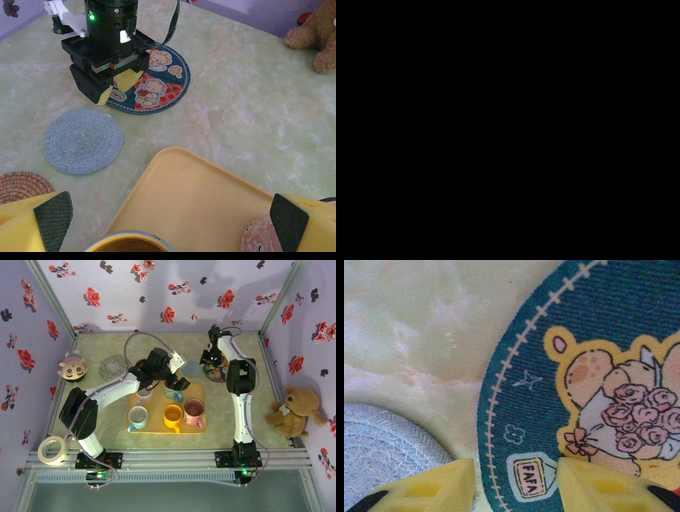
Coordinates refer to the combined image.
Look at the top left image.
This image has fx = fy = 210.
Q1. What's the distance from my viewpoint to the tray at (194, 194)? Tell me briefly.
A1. Looks like 26.8 centimeters.

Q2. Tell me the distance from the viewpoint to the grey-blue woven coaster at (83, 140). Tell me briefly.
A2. 29.2 centimeters.

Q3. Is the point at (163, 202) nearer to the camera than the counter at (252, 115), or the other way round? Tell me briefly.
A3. The closer one is the point at (163, 202).

